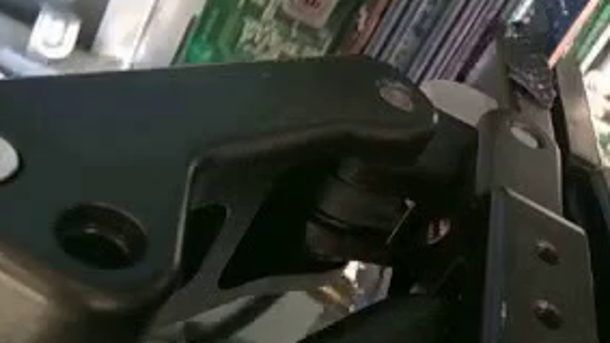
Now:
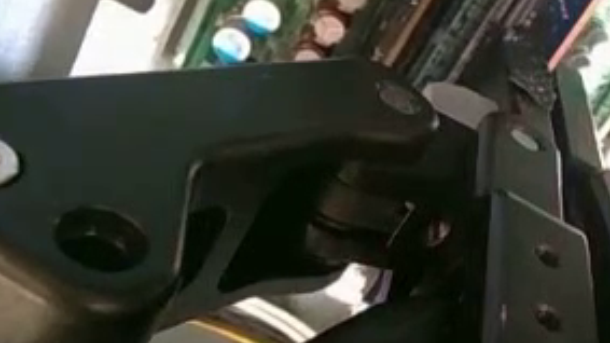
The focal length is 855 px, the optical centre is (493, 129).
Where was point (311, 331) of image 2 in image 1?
hidden
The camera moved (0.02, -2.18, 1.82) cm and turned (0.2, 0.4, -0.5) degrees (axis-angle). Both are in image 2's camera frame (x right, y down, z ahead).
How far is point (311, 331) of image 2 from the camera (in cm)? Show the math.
Match in image 1: hidden, so can't triangulate
Estimated depth ~ 23.3 cm
